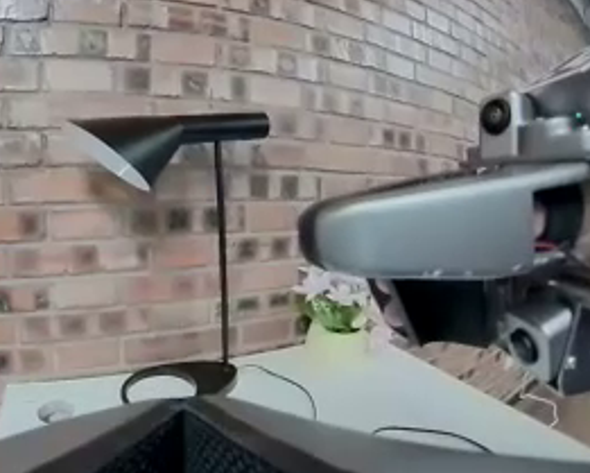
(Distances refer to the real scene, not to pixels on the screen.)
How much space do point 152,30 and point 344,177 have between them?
49.3 centimetres

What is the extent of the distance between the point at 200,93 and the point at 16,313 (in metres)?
0.498

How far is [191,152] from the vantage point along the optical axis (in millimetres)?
563

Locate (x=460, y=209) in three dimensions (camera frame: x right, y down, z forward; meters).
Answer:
(0.052, -0.008, 0.110)

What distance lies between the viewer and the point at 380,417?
53.6cm

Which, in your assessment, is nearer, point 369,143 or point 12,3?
point 12,3

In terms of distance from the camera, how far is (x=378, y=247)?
4.52 inches

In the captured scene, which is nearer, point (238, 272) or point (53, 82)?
point (53, 82)

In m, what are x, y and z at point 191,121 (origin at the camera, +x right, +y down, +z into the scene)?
(-0.143, -0.169, 0.461)

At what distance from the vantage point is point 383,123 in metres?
0.824

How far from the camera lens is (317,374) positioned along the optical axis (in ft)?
2.141

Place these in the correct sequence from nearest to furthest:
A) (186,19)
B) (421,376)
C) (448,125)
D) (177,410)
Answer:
(177,410) → (186,19) → (421,376) → (448,125)

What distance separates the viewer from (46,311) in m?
0.452

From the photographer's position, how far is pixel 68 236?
0.460 metres

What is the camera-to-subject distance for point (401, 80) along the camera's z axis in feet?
2.785

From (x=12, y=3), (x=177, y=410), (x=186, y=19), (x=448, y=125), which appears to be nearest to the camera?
(x=177, y=410)

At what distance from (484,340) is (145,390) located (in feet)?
1.713

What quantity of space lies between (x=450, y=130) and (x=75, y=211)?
3.273 feet

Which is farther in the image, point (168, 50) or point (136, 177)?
point (168, 50)

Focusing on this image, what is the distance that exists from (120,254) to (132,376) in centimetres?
22.3

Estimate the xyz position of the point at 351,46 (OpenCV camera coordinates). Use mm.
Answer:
(147, -424, 744)

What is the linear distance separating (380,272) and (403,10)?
0.979m

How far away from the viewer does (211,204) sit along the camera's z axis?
0.600 metres
